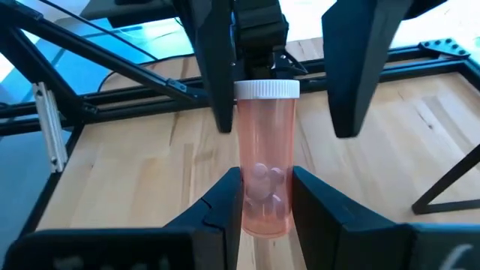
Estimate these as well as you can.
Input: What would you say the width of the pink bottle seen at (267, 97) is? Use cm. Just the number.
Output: 2.3
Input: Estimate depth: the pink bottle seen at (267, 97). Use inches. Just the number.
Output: 3.8
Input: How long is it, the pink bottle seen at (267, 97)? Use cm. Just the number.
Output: 6.9
